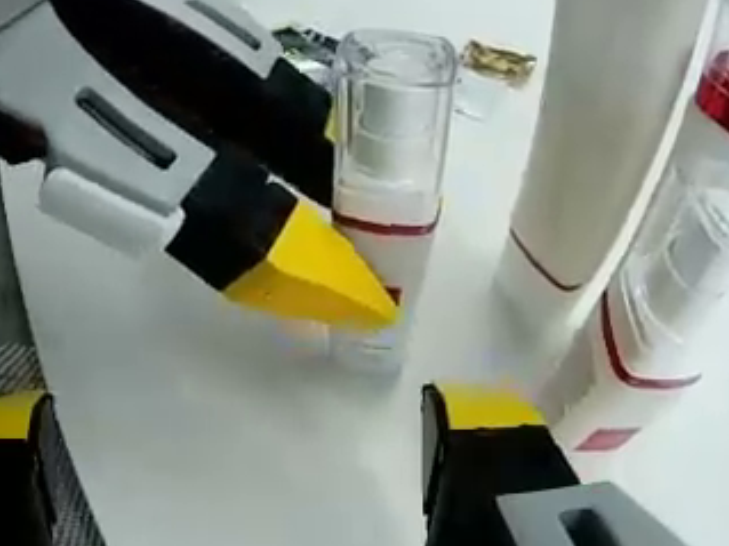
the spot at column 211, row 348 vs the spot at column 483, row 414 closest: the spot at column 483, row 414
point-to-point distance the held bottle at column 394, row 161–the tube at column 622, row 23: 8.0 cm
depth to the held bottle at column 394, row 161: 11.1 cm
